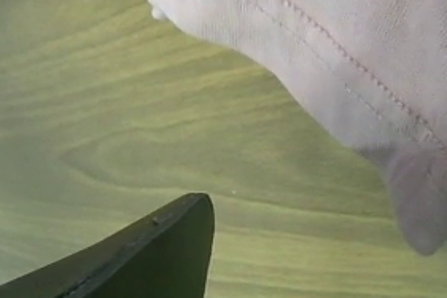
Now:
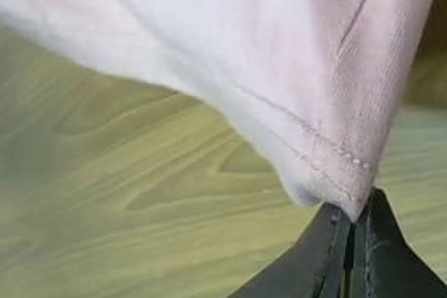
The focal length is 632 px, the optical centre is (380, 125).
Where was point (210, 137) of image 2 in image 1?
[333, 290]
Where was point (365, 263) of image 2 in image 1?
on the gripper
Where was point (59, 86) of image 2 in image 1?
[66, 107]
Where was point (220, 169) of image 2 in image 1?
out of view
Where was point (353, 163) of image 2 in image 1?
moved
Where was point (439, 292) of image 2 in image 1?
on the gripper
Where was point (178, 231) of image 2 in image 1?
out of view
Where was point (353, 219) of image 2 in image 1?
on the gripper
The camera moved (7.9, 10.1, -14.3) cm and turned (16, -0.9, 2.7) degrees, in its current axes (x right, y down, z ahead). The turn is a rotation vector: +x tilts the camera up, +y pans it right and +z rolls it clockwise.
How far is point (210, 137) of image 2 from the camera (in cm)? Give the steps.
Same point in image 1: (333, 290)
Lens distortion: small
With the camera's turn undone = (333, 290) rotated by (-16, 0.9, -2.7) degrees = (351, 501)
Shift in y = 501 - 137 = 364 px
Pixels from centre = 501 - 125 = 376 px
Depth = (focal length * move down - pixels from centre * move ahead) / shift = (632 * 10.1 - 376 * (-14.3)) / 364 = (6383.2 - (-5376.8)) / 364 = 11760 / 364 = 32.3 cm
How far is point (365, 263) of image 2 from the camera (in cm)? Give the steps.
Same point in image 1: it moves with the camera, so can't triangulate
Depth by eye ~ 9.8 cm
